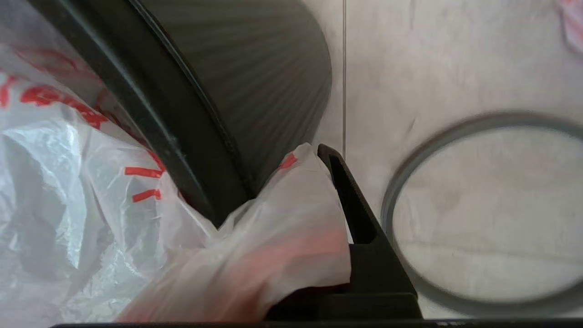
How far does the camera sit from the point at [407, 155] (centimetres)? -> ~30.6 centimetres
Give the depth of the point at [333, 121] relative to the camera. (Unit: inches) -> ~12.5 inches
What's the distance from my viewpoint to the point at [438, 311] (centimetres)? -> ~36.4 centimetres
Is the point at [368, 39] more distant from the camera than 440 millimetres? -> no
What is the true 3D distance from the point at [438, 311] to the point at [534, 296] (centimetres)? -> ~10.4 centimetres
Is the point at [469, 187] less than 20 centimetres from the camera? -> no
